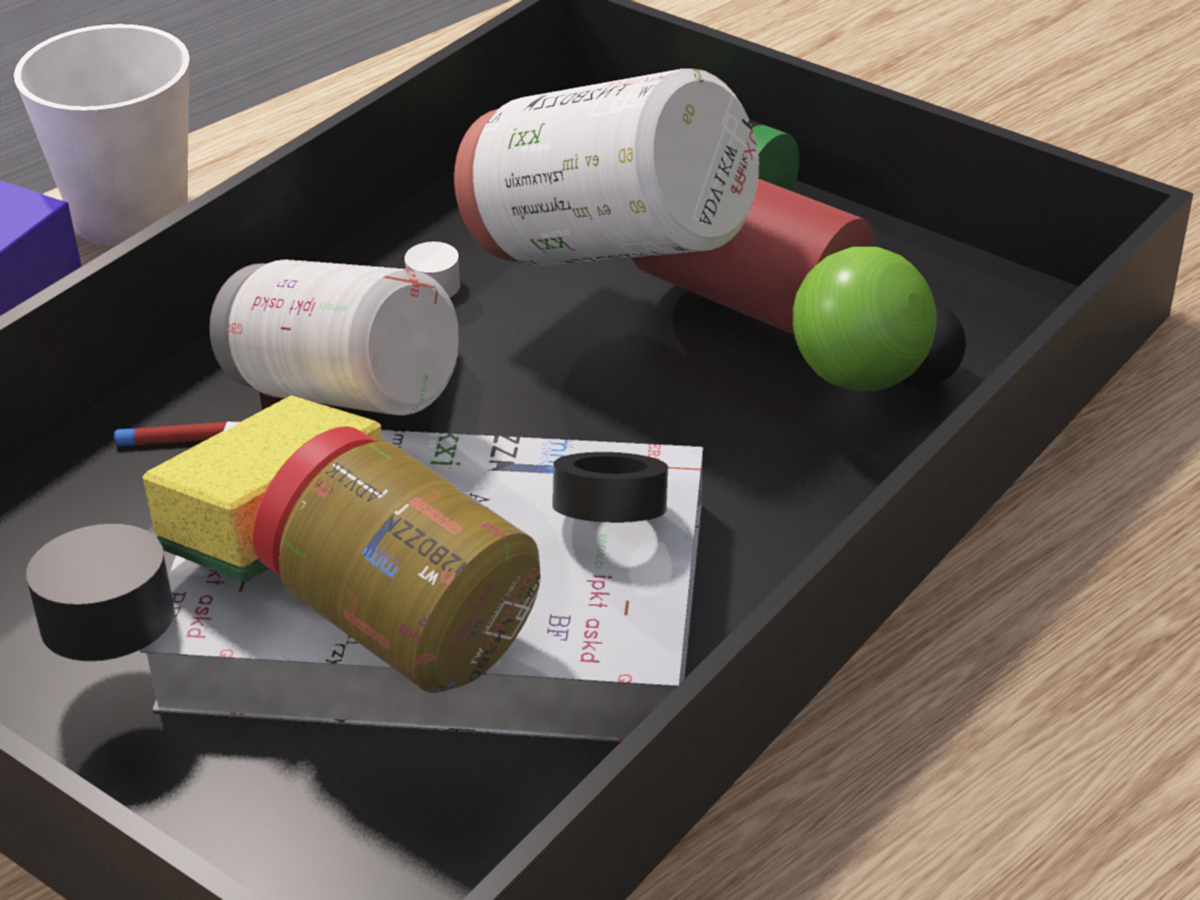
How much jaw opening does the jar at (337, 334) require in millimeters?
62
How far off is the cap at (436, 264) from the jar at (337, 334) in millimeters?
199
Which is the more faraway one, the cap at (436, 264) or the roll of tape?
cap
